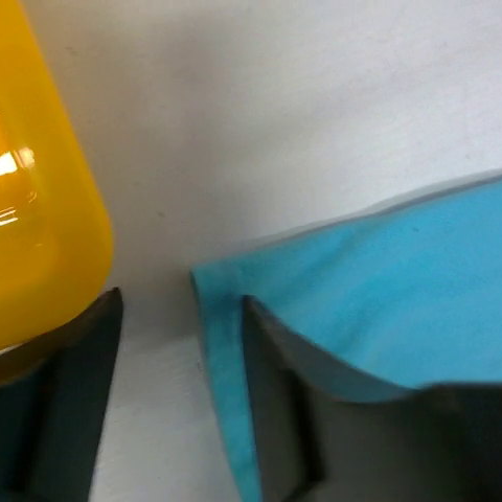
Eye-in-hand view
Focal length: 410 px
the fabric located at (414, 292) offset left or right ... Right: 10.3 centimetres.
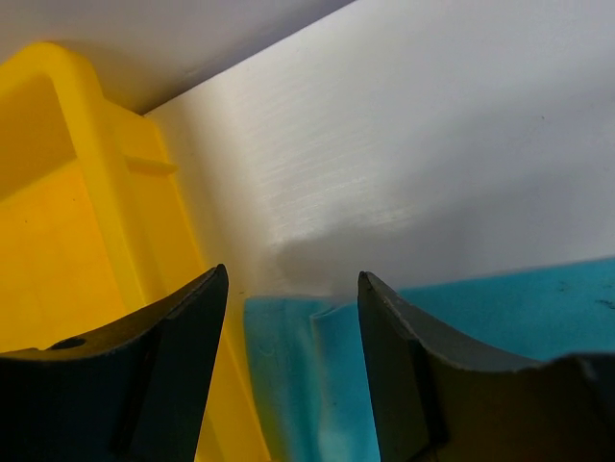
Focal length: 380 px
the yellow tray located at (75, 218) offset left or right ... Left: 11.6 centimetres.
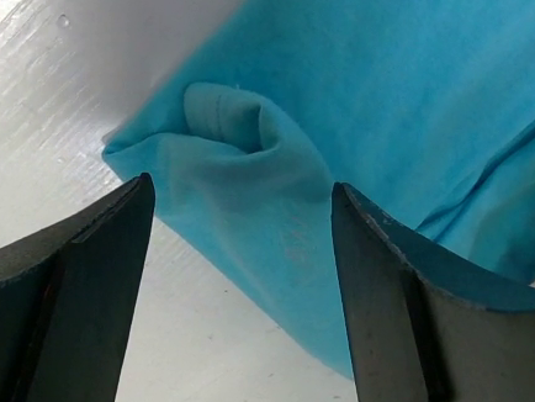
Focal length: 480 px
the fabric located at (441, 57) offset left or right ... Right: 7.2 centimetres.
